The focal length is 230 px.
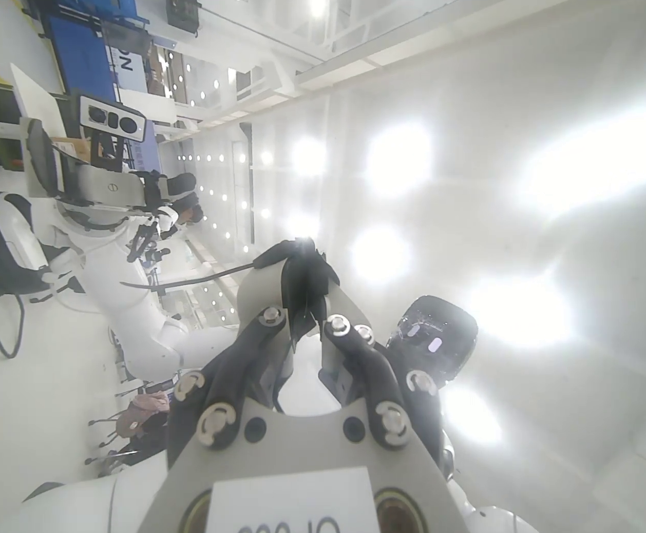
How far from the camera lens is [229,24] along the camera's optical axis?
4.638 meters

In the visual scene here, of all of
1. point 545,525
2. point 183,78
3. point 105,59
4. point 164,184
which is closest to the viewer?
point 164,184

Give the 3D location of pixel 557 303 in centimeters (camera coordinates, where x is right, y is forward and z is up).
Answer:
(300.9, 313.7, -47.8)

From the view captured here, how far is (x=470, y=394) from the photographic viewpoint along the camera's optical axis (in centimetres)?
380.4

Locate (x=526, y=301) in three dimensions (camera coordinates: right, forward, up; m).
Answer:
(2.757, 3.289, -0.470)

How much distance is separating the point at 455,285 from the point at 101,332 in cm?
593.6

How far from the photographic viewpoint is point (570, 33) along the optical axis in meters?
2.891

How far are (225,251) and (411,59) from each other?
21.985 feet

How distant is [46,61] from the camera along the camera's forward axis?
339.6 centimetres

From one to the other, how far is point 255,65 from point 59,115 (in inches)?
209.40

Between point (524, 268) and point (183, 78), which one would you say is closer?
point (524, 268)

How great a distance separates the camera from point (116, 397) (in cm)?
378.2

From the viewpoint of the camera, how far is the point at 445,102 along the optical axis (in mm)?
3641

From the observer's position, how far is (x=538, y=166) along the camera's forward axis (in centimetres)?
311.1

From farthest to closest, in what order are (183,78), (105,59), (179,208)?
(183,78)
(105,59)
(179,208)

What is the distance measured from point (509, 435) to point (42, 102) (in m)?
6.103

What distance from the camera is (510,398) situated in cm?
352.7

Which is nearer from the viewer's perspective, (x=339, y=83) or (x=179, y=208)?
(x=179, y=208)

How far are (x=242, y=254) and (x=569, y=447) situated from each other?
758.4cm

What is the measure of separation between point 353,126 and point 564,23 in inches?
110.80

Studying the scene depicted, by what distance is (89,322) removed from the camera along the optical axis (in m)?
3.311

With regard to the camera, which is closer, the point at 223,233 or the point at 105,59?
the point at 105,59

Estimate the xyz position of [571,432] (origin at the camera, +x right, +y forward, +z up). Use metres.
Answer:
(3.240, 3.193, -2.166)
